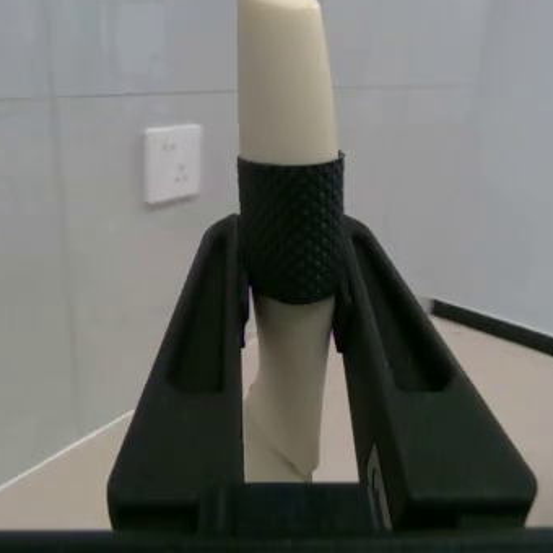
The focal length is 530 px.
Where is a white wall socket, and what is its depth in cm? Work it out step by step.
Position in the image: (171, 161)
Edges: (173, 126), (173, 200)
Apparent size = 200 - 126 = 74 px
True size ≈ 8.4 cm
Distance from the camera = focal length * true size / apparent size = 530 * 8.4 / 74 = 60.2 cm
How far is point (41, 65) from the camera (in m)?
0.450
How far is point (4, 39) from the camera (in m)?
0.419
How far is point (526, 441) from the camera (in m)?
0.672
